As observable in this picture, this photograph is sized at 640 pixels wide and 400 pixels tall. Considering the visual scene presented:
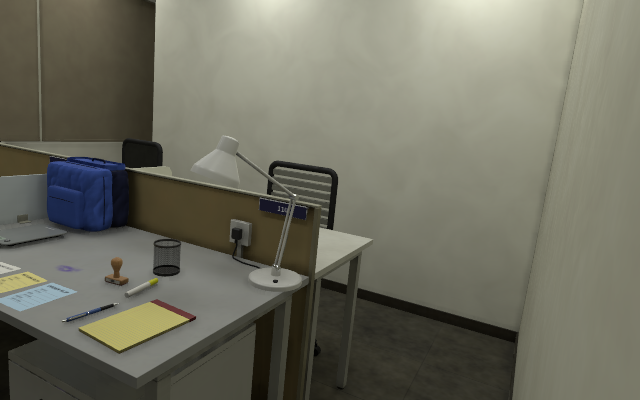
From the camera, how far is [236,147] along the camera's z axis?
115.9 cm

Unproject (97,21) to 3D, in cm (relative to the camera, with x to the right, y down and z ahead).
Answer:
(-206.7, -165.8, 395.3)

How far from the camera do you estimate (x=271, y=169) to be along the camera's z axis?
98.31 inches

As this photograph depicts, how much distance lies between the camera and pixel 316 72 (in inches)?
123.20

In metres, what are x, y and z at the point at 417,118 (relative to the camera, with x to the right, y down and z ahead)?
(0.650, -0.543, 2.837)

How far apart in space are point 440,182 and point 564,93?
0.87 meters

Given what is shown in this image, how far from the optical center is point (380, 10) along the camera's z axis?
112.71 inches

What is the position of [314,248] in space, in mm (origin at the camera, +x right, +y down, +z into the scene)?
(-18, 162, 1419)

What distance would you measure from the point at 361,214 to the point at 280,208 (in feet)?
5.60

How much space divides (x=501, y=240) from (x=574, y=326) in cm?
218.9

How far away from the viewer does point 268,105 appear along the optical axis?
334.9 cm

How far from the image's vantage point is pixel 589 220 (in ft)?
2.25

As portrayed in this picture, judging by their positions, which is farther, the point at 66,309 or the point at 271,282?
the point at 271,282

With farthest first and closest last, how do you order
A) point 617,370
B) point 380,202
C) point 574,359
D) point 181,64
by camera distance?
point 181,64, point 380,202, point 574,359, point 617,370

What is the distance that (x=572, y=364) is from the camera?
59.6 centimetres

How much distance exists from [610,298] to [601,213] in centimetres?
18.9

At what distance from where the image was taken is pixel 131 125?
176.01 inches

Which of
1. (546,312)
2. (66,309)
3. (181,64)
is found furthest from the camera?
(181,64)

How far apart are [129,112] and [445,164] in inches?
130.43

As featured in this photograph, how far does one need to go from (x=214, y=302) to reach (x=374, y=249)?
2040 mm

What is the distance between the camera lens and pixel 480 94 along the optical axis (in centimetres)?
264.4

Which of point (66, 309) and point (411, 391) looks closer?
point (66, 309)

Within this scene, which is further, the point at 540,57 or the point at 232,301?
the point at 540,57
